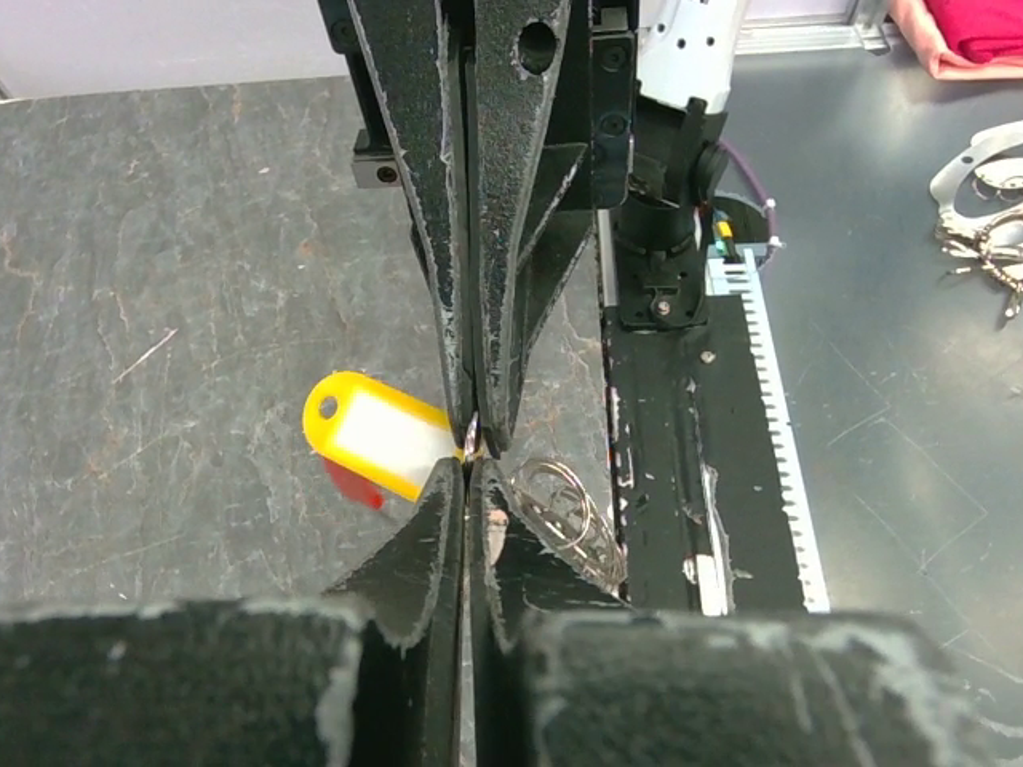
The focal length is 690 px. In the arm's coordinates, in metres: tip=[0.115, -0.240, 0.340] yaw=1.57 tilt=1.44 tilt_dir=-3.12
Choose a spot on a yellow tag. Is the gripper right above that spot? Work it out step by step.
Yellow tag: pixel (378, 430)
Spot straight below the gripper: (542, 692)
Offset right in the image ≈ -0.021 m
Offset up in the image ≈ 0.013 m
Image right, in the arm's axes = (cos(yaw), sin(yaw)) = (cos(1.57), sin(1.57)) = (0.001, 1.000)
Image up, in the arm's axes = (-sin(yaw), cos(yaw)) = (-1.000, 0.001)
Move = offset right × image right + offset up × image up = -0.021 × (0.001, 1.000) + 0.013 × (-1.000, 0.001) = (-0.013, -0.021) m
New position = tip + move = (0.115, -0.240) + (-0.013, -0.021) = (0.102, -0.261) m
Distance to move = √((-0.013)² + (-0.021)²) = 0.025 m
Lined up (within 0.02 m)? 0.025 ≥ 0.02, so no
